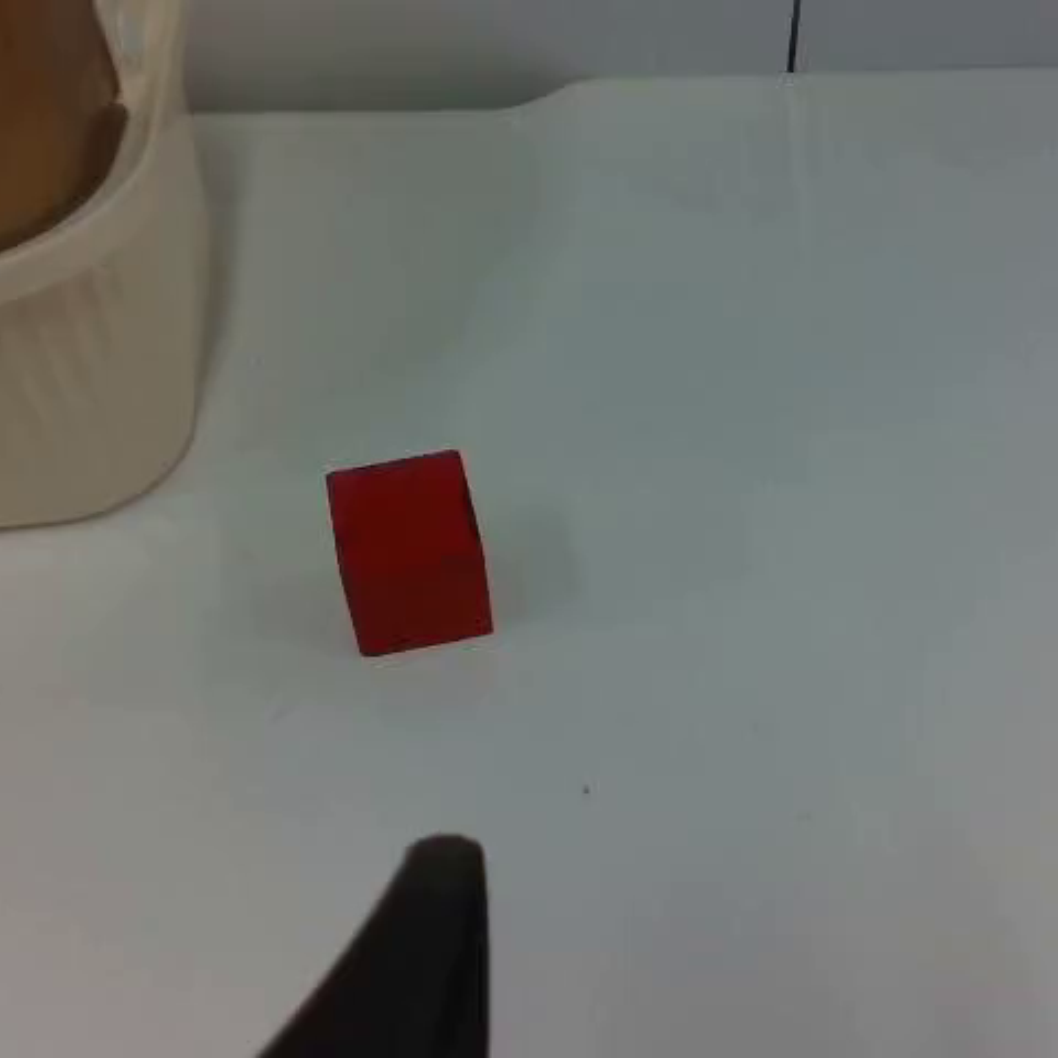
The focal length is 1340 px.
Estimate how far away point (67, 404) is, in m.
0.491
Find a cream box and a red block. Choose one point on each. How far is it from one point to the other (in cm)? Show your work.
Cream box: pixel (31, 375), depth ≈ 47.4 cm
Red block: pixel (408, 552), depth ≈ 44.9 cm
Offset in the image plane ≈ 14.7 cm
Depth offset = 47.4 - 44.9 = 2.5 cm
Distance = √(offset in the image plane² + depth offset²) = √(14.7² + 2.5²) = 14.9 cm
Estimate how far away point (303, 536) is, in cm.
52.3
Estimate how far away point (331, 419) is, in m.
0.567
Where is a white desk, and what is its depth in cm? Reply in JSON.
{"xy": [880, 552], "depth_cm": 50.5}
